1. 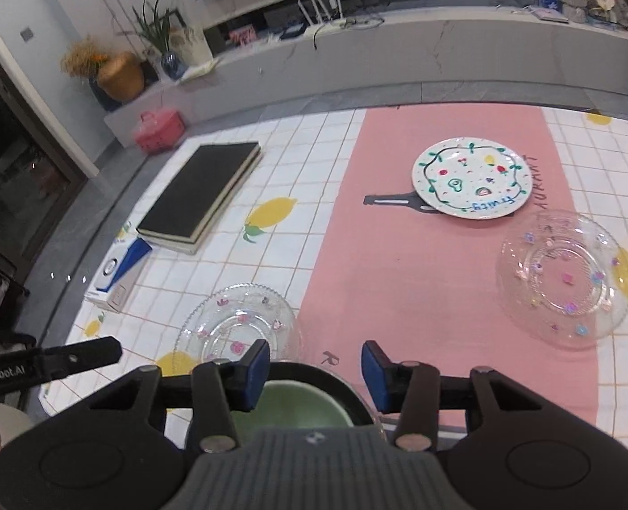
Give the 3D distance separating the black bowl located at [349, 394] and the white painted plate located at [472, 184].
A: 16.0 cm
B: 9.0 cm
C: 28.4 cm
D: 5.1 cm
C
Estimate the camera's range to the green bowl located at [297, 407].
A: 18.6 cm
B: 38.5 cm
A
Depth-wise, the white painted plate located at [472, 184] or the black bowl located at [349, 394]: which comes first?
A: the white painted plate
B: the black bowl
B
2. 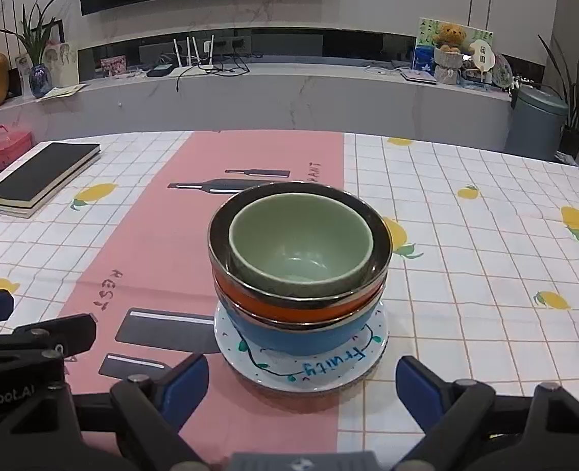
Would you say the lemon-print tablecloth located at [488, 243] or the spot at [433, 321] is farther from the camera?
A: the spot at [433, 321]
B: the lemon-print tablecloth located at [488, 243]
B
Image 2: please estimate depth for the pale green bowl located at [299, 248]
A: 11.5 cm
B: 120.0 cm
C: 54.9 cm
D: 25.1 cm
D
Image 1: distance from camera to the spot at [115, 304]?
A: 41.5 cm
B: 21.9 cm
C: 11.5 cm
A
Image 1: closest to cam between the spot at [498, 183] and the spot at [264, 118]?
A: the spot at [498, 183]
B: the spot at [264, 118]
A
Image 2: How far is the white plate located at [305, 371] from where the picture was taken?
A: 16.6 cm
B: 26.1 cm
B
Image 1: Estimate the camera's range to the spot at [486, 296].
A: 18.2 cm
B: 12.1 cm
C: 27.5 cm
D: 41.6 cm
C
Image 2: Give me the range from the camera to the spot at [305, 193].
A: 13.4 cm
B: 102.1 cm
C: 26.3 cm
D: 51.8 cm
C
